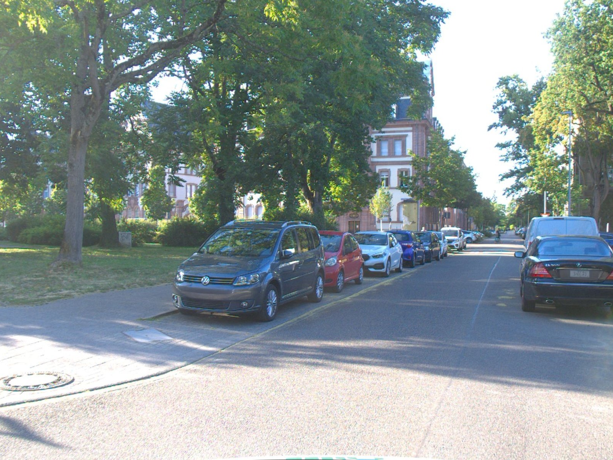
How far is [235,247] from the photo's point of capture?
12.7m

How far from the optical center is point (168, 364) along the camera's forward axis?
7522 mm

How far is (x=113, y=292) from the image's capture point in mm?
13297

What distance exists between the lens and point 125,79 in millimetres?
17785

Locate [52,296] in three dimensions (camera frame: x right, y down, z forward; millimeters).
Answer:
(-5076, 1263, 12329)

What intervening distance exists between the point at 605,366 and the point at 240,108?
28593 millimetres

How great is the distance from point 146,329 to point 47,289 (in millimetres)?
4988

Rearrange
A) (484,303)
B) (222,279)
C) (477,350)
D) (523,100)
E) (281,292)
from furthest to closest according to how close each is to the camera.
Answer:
(523,100)
(484,303)
(281,292)
(222,279)
(477,350)

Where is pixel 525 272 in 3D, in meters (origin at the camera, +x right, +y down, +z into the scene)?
(4.17, 0.77, 11.78)

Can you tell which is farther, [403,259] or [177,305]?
[403,259]

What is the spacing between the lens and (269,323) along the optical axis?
10.4 metres

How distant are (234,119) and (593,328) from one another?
2569 centimetres

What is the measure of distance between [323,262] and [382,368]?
20.2 feet

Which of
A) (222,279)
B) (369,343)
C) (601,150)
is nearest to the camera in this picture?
(369,343)

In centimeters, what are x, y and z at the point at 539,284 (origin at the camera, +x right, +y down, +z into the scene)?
(410, 92, 1093)

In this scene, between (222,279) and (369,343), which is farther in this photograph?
(222,279)

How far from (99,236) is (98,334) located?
34.5 m

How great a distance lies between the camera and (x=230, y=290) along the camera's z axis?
10035 mm

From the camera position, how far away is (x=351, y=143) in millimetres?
29646

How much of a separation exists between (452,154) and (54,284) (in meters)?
36.7

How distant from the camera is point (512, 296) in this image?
569 inches

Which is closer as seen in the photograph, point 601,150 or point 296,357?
point 296,357

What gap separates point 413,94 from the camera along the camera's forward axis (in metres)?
44.5
